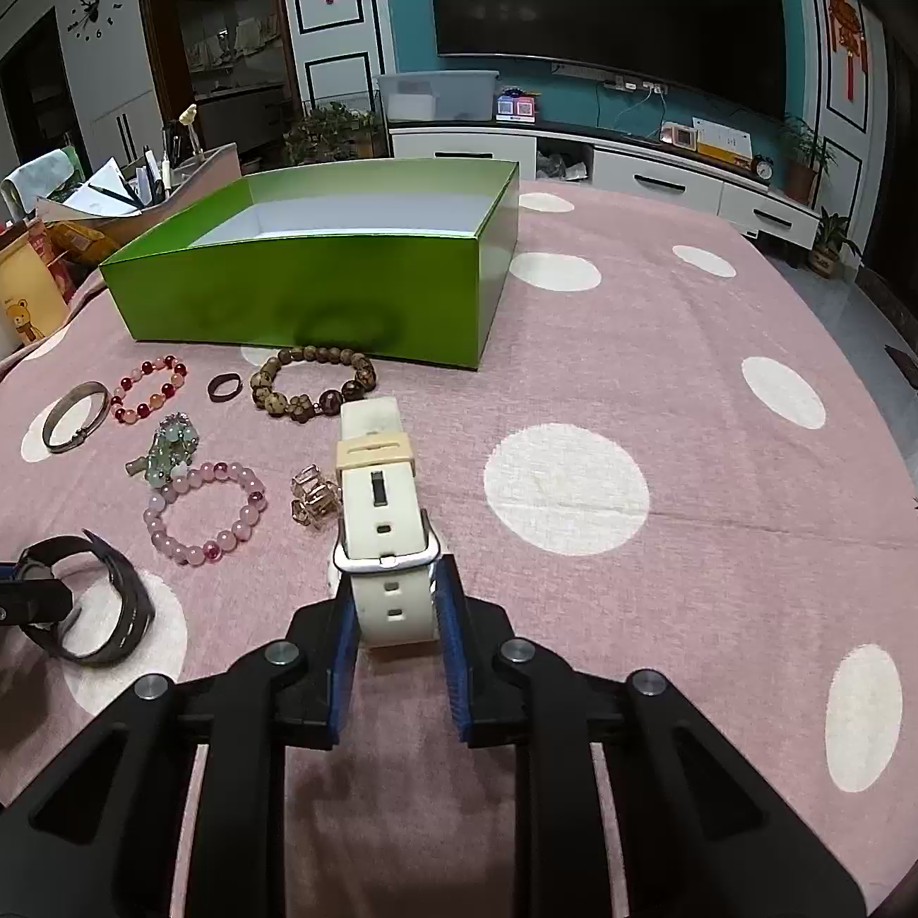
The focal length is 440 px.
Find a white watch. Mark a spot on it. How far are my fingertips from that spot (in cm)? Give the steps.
Where the fingertips would meet: pixel (403, 578), depth ≈ 12.9 cm
White watch: pixel (388, 546), depth ≈ 10.6 cm
Ahead = object depth - fingertip depth = 10.6 - 12.9 = -2.3 cm
Right of the fingertips ≈ -0.4 cm
Down from the fingertips ≈ -1.5 cm
Total distance = sqrt(ahead^2 + right^2 + down^2) = sqrt((-2.3)^2 + (-0.4)^2 + (-1.5)^2) = 2.8 cm
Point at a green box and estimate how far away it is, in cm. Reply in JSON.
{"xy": [372, 256], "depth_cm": 18.9}
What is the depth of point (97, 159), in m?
1.891
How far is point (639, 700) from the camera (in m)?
0.061
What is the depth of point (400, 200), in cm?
34.7
